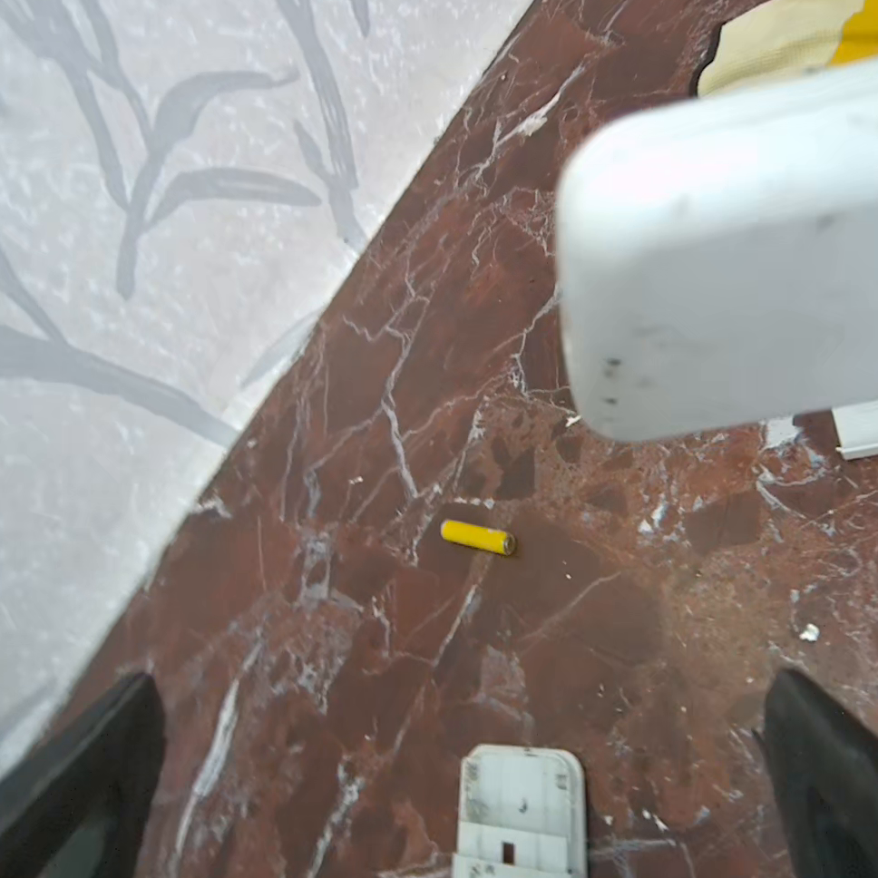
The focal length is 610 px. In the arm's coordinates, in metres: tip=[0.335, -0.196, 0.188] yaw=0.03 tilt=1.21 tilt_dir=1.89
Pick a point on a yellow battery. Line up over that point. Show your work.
Yellow battery: pixel (471, 535)
Spot straight below the gripper: (767, 786)
Gap right in the picture ~ -0.116 m
Gap up in the picture ~ 0.109 m
Picture right, in the arm's axes = (cos(yaw), sin(yaw)) = (cos(0.03), sin(0.03)) = (1.000, 0.030)
Picture up, in the arm's axes = (-sin(yaw), cos(yaw)) = (-0.030, 1.000)
Move = gap right * picture right + gap up * picture up = -0.116 * (1.000, 0.030) + 0.109 * (-0.030, 1.000) = (-0.119, 0.106) m
New position = tip + move = (0.335, -0.196) + (-0.119, 0.106) = (0.216, -0.090) m
Length of the move = sqrt((-0.119)**2 + 0.106**2) = 0.159 m
Lined up already (within 0.02 m)? 0.159 >= 0.02, so no
